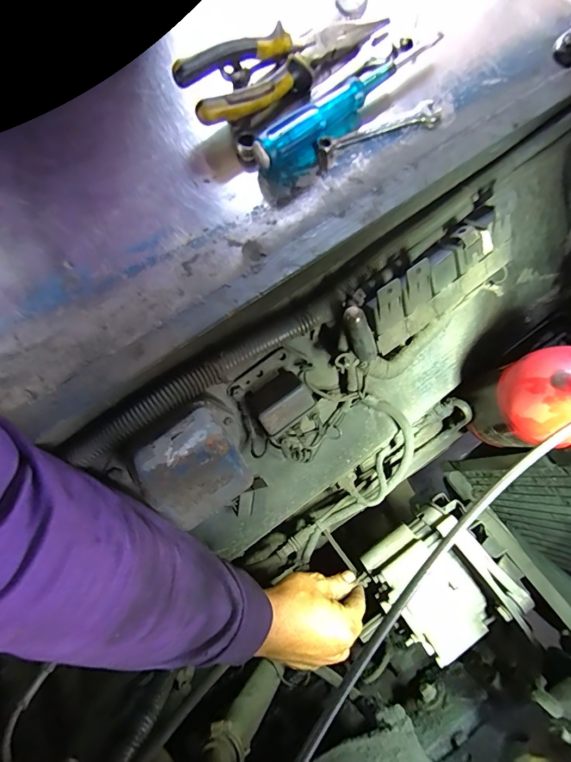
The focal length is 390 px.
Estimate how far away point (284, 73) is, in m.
0.301
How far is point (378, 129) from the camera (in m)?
0.322
